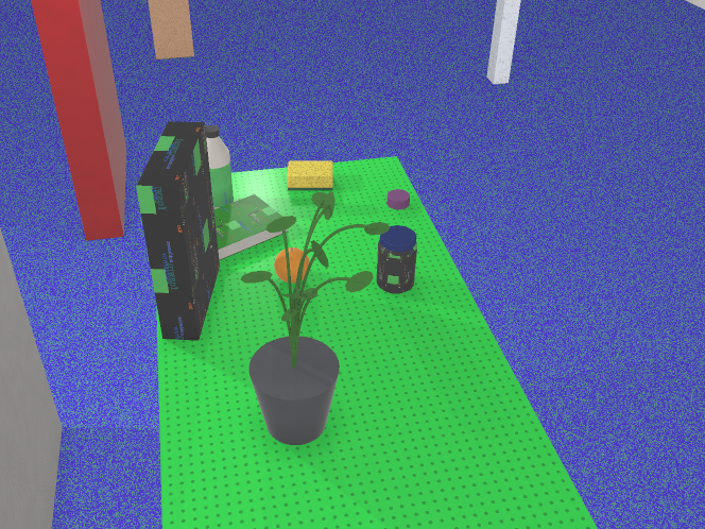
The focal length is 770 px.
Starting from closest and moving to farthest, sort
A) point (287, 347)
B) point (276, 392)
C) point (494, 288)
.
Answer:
point (276, 392)
point (287, 347)
point (494, 288)

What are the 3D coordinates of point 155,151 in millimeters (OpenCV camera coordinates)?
(-302, -173, 1170)

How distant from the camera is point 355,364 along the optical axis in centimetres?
123.3

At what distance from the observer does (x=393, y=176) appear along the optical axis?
169.9 cm

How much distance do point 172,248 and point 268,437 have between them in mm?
315

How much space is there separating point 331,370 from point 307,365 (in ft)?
0.114

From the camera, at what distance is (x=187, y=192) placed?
1.147 meters

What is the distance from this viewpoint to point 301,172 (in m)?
1.633

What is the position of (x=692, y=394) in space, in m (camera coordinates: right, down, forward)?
(0.954, 0.365, 2.232)

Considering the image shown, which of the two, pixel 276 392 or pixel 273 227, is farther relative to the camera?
pixel 276 392

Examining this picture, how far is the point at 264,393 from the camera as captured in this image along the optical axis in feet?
3.366

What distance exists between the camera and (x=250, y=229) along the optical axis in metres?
1.480

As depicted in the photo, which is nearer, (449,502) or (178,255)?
(449,502)

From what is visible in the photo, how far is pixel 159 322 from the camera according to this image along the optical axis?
4.088 feet

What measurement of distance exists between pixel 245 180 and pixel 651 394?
1.324m

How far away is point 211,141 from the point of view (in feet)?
4.893

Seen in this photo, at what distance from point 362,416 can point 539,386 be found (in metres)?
1.218
